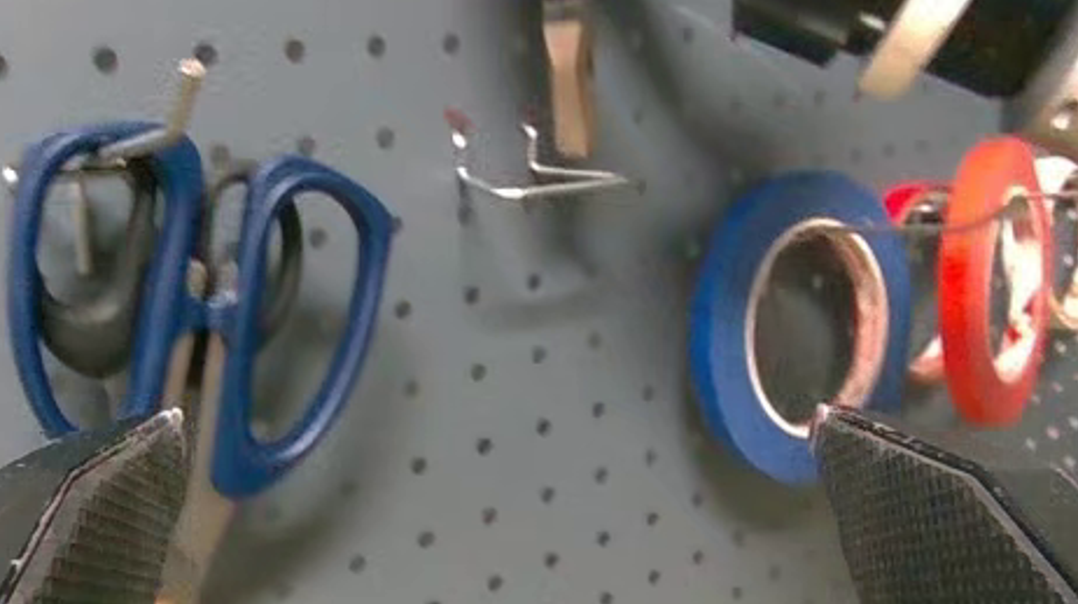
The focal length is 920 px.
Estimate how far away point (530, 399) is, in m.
0.296
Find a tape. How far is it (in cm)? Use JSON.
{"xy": [988, 378], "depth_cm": 34.8}
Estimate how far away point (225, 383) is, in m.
0.196
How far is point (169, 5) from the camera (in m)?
0.227
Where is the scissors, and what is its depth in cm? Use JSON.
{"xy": [211, 299], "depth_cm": 19.3}
